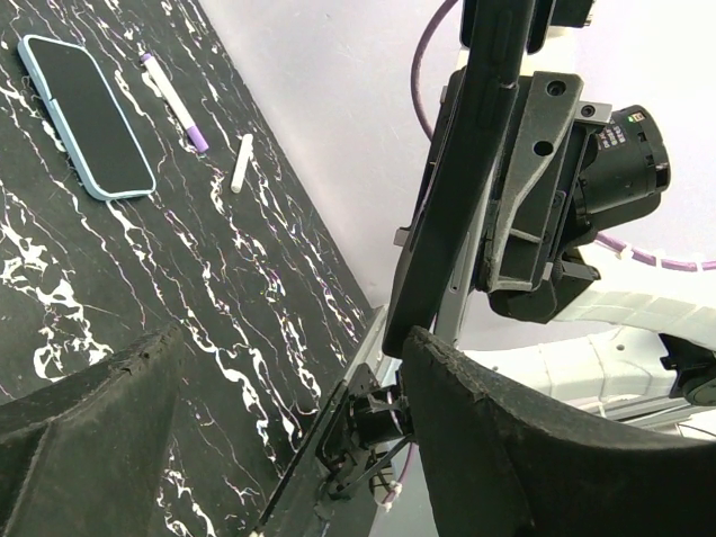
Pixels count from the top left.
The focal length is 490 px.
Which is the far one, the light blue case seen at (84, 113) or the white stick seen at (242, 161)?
The white stick.
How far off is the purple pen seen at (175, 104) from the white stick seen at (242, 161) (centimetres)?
Approx. 11.4 centimetres.
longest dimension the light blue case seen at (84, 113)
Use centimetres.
Approx. 15.4 centimetres.
